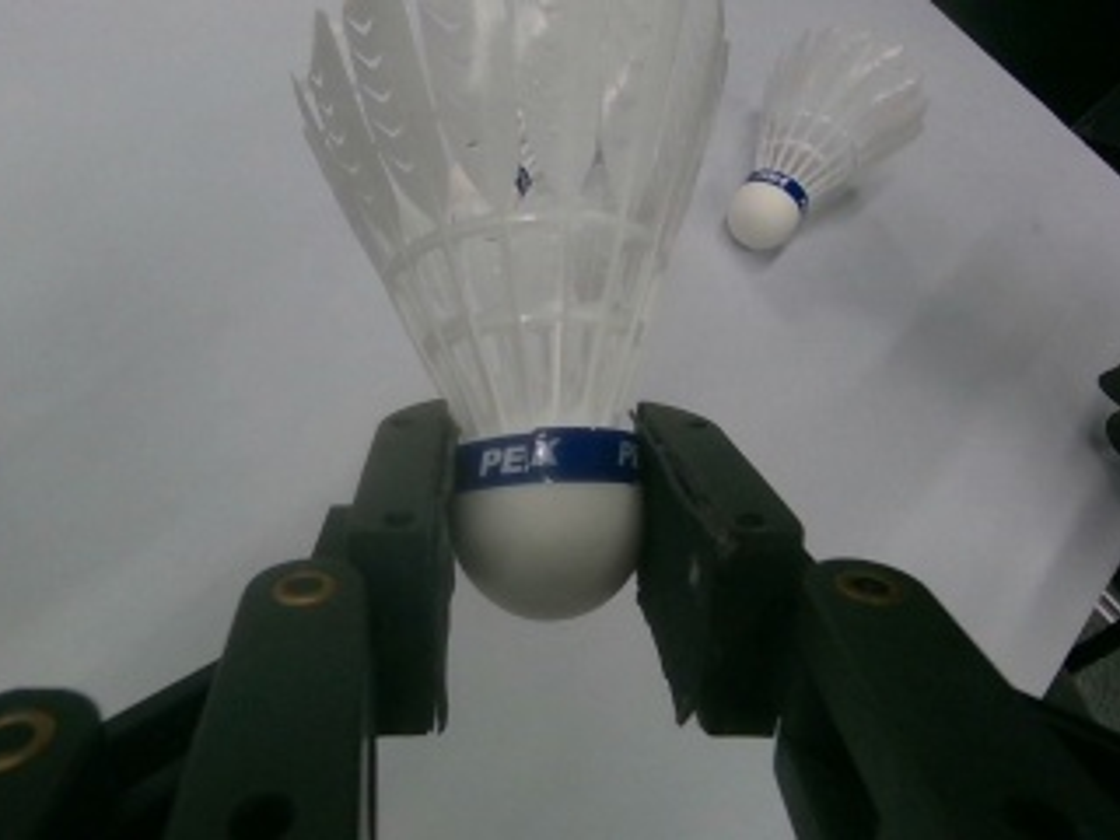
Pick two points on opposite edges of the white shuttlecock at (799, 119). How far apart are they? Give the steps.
Actual size ≈ 5.0 cm
Opposite edges: (769, 81), (848, 179)
Size in pixels = √((848 - 769)² + (179 - 81)²) = 126 px
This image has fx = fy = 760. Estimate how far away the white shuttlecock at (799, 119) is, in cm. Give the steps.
Distance from the camera = focal length · actual size / size in pixels = 760 · 5.0 / 126 = 30.2 cm
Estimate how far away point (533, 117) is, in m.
0.08
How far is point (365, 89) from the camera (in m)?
0.08
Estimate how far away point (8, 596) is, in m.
0.18
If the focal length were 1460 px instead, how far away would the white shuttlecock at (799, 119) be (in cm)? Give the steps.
Distance from the camera = focal length · actual size / size in pixels = 1460 · 5.0 / 126 = 57.9 cm
